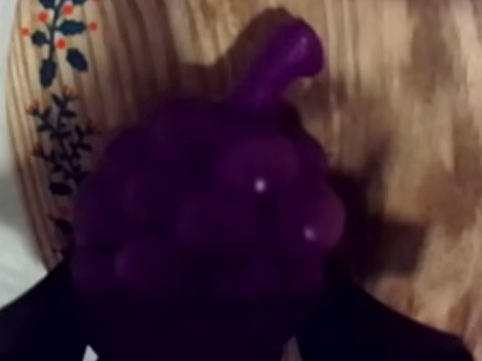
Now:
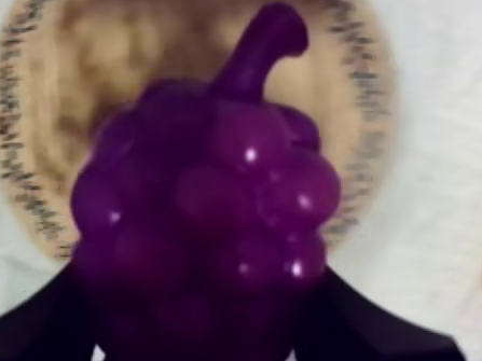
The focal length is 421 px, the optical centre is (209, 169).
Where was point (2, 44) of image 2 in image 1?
[32, 38]
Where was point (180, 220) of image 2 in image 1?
moved
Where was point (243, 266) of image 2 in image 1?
moved
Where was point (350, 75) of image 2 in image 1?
out of view
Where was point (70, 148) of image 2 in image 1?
hidden
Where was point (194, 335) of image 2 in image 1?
moved
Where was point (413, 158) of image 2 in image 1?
out of view
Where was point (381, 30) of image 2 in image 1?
out of view
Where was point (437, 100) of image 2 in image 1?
out of view
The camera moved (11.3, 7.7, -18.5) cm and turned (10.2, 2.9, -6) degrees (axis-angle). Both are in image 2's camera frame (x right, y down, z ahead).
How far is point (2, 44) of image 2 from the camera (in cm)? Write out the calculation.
Match in image 1: (32, 38)
Lens distortion: too large to triangulate
Depth ~ 29.9 cm
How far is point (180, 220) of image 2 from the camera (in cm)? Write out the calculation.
Match in image 1: it moved, so can't triangulate
Depth ~ 8.9 cm
